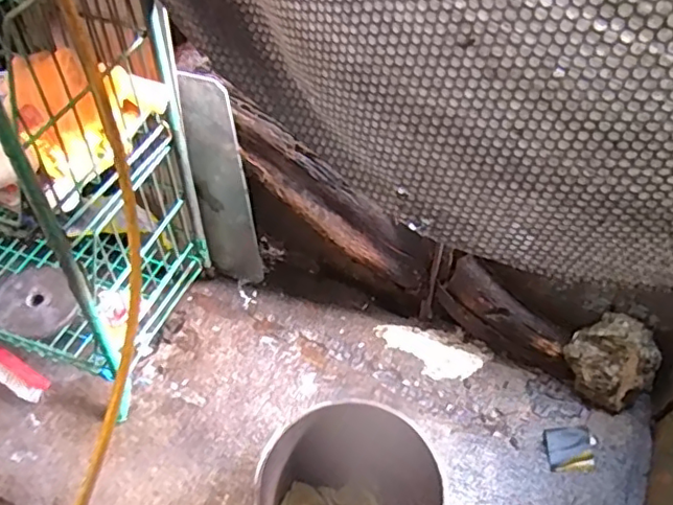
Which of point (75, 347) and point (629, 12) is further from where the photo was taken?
point (75, 347)

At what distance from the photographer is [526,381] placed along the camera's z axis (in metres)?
1.081

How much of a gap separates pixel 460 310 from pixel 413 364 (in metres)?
0.130

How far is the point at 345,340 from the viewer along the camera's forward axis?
1.139 meters

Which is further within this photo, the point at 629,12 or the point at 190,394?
the point at 190,394

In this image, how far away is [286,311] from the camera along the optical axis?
3.872ft

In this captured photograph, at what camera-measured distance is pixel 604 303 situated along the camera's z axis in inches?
39.53

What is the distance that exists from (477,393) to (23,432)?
0.761 meters

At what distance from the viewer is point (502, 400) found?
1.061m

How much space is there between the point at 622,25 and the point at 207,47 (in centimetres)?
49.7

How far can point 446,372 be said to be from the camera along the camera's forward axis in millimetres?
1096

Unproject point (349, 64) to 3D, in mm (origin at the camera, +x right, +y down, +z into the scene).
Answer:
(13, -178, 589)

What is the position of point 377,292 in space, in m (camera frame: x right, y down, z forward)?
(0.080, 0.077, 1.195)

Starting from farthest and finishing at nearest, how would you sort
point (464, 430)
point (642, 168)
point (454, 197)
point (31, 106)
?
point (464, 430), point (31, 106), point (454, 197), point (642, 168)

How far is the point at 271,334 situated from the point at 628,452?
0.640 meters

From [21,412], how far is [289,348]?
1.509 feet

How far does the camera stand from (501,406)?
1.054 metres

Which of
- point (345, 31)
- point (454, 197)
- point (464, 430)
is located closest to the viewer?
point (345, 31)

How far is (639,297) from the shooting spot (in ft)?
3.176

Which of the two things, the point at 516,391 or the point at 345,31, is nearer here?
the point at 345,31

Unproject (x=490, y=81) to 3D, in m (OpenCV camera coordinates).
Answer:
(0.126, -0.140, 0.505)

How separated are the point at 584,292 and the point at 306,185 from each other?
19.27 inches

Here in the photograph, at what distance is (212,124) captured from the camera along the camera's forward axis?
37.31 inches
